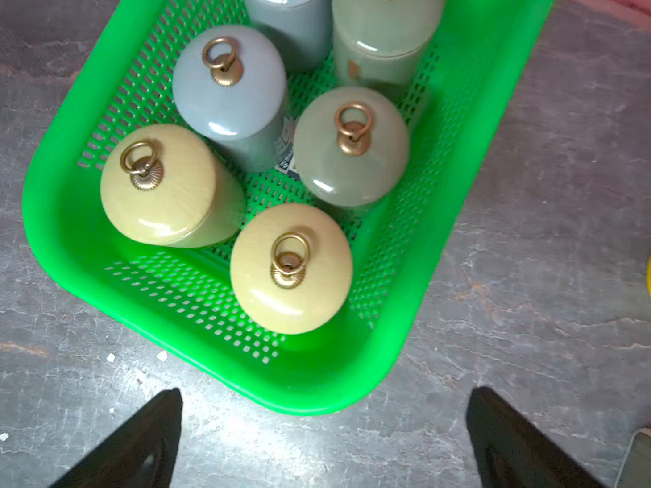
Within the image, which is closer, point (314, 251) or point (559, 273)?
point (314, 251)

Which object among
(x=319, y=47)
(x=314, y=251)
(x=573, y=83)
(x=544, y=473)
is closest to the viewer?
(x=544, y=473)

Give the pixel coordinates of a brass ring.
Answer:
[289, 251]

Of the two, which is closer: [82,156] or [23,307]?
[82,156]

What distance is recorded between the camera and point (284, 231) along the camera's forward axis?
192mm

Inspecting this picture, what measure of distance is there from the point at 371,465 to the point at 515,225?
247 millimetres

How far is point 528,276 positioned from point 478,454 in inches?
9.66

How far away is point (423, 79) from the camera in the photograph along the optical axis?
0.298 m

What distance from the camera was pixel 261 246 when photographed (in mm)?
192

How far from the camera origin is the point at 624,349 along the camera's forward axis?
0.929 ft

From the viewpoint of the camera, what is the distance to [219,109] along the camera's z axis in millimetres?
200

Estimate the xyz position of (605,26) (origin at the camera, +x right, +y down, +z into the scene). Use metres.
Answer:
(0.284, -0.206, 0.306)

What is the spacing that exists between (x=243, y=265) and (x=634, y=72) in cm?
41.5

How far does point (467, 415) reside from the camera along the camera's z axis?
0.319ft

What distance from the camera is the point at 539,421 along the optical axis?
0.278m

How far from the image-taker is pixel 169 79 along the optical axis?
24.4cm

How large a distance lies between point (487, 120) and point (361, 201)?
9.4 centimetres

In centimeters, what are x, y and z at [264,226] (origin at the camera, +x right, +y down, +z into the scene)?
(-4.0, -1.1, 19.6)
